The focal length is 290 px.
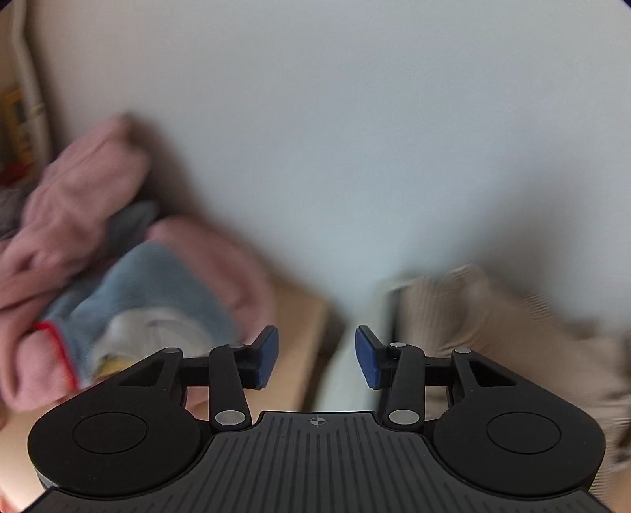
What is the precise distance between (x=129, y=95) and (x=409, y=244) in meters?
0.383

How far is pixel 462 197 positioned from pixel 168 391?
0.289 metres

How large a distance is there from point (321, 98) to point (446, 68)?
0.373 feet

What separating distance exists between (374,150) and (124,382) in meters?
0.261

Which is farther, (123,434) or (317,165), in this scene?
(317,165)

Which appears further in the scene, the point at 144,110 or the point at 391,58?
the point at 144,110

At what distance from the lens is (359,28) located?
177 millimetres

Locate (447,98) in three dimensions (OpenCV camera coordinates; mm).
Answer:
(110, -139, 202)

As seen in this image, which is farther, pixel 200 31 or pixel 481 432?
pixel 200 31

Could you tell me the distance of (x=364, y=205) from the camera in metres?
0.304

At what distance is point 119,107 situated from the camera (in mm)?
268

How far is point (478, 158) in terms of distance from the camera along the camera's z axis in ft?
0.757

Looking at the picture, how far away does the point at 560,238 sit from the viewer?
25.3 cm

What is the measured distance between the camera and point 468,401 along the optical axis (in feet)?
0.208

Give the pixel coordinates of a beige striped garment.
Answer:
(493, 328)

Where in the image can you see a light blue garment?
[146, 292]

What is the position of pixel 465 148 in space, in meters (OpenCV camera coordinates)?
(0.135, -0.105, 0.229)

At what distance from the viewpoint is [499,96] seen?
182 millimetres

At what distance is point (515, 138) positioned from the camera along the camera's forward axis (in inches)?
7.98
